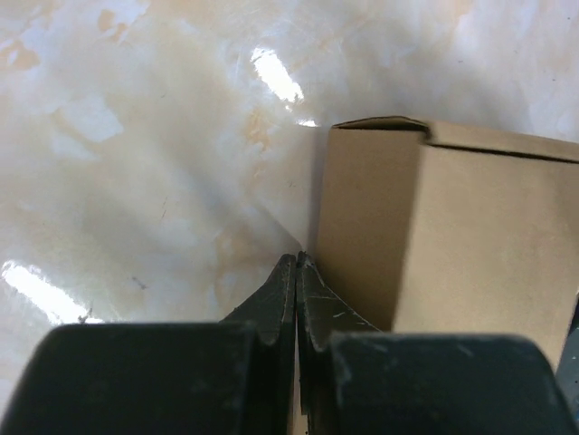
> Please tell me the depth of pixel (x=362, y=51) as seen from the camera.
14.2cm
> Distance between pixel (x=74, y=290) and pixel (x=362, y=51) please
14.3cm
> which one is more distant pixel (x=541, y=91) or pixel (x=173, y=291)
pixel (x=541, y=91)
> Of the two, pixel (x=72, y=27) and pixel (x=524, y=28), which one is farther back?
pixel (x=524, y=28)
> Pixel (x=541, y=91) from pixel (x=72, y=27), distance?
20.8cm
> camera to pixel (x=521, y=208) distance pls
11.3cm
